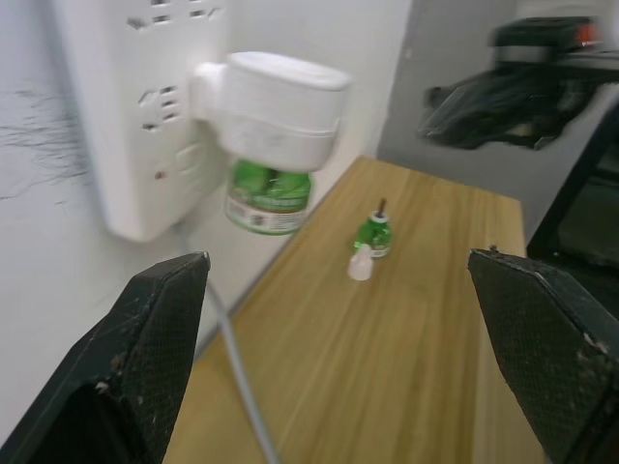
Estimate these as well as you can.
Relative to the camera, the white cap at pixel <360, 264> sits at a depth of 42.7 cm.
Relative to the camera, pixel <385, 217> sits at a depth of 44.1 cm.
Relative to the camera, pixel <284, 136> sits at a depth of 15.6 cm.
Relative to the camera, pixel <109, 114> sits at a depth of 14.4 cm.
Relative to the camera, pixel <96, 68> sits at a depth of 13.3 cm.
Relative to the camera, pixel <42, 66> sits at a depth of 14.2 cm.
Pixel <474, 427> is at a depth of 32.3 cm.
